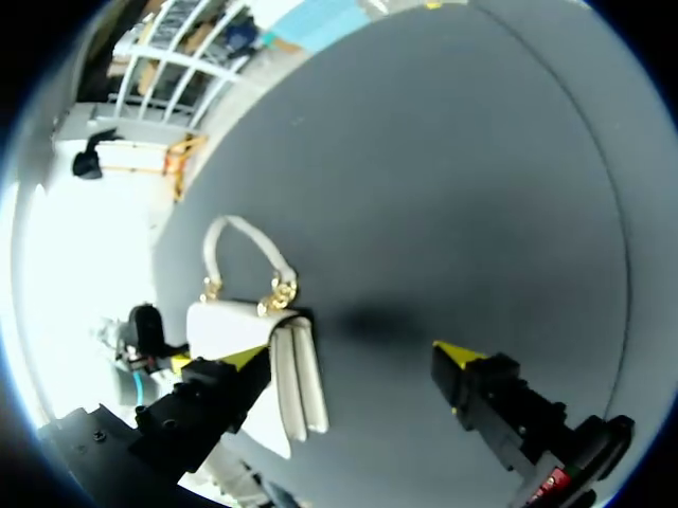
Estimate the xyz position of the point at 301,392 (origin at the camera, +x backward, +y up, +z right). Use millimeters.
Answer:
(-178, -118, -44)

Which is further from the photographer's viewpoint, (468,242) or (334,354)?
(334,354)

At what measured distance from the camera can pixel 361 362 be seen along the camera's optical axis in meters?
0.163

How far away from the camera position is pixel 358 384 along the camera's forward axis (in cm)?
16.5

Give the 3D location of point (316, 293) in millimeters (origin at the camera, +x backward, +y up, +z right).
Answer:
(-184, -25, -28)

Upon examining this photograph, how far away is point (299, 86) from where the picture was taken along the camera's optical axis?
192mm

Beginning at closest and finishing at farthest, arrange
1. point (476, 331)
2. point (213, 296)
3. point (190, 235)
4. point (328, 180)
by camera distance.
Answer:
point (476, 331) < point (328, 180) < point (213, 296) < point (190, 235)

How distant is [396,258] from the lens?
0.479 ft

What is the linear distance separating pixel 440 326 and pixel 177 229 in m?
0.567

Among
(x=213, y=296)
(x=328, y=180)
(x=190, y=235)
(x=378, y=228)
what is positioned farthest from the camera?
(x=190, y=235)

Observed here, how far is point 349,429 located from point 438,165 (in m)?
0.233

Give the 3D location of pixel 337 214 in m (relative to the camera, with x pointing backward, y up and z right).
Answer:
(-0.169, 0.037, -0.009)

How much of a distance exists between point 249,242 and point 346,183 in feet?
0.448

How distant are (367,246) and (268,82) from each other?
2.237 meters

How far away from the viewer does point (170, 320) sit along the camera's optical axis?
53.6 cm

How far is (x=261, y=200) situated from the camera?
0.222m

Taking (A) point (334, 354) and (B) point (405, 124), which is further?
(A) point (334, 354)

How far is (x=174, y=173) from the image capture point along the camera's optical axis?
7.280ft

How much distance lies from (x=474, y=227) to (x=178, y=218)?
572mm

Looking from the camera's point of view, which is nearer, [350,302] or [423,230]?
[423,230]

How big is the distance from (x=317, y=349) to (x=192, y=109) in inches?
158.72

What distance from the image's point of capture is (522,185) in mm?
99

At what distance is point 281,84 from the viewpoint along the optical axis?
0.209 m
